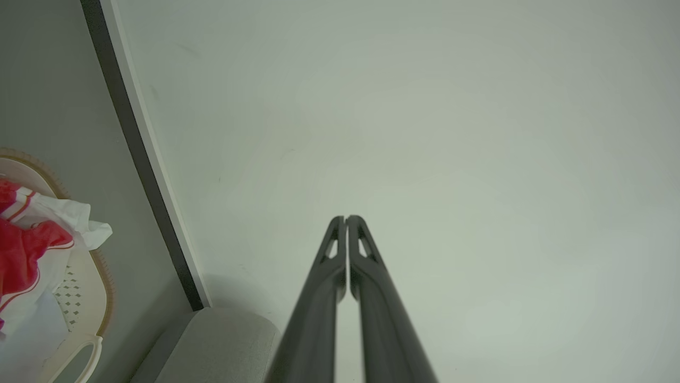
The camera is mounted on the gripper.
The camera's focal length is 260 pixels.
> Okay, how far behind the spot at pixel <246, 44> does the spot at pixel <153, 204> sit?
a: 11.1 cm
b: 7.4 cm
c: 25.3 cm
d: 16.8 cm
d
> From where this photo was taken, how far away is the spot at pixel <257, 156>?
a: 17.9 cm
b: 32.8 cm
c: 9.8 cm
d: 60.1 cm
d
> The spot at pixel <455, 308> is it farther from camera than the spot at pixel <208, 364>?
a: No
b: Yes
b
